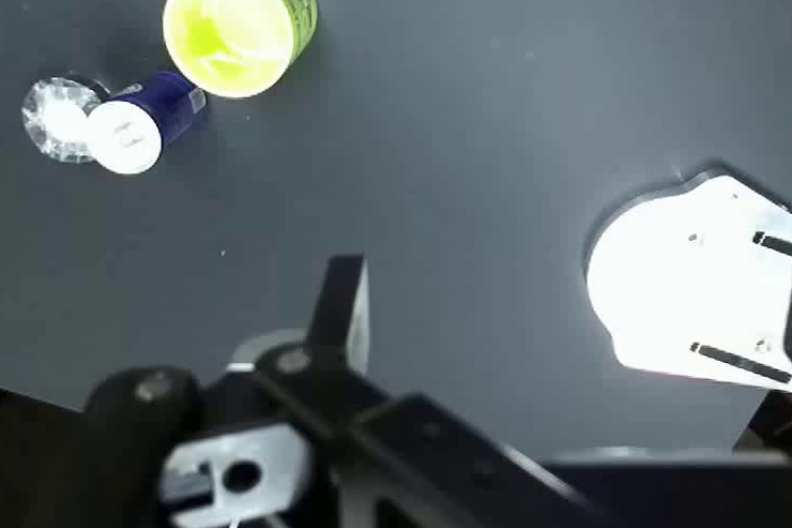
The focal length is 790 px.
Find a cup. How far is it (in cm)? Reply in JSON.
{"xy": [243, 1], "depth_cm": 57.3}
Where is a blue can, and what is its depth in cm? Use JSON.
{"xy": [148, 114], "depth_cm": 53.1}
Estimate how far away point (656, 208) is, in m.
0.630
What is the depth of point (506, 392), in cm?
72.8
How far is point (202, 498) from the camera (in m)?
0.112
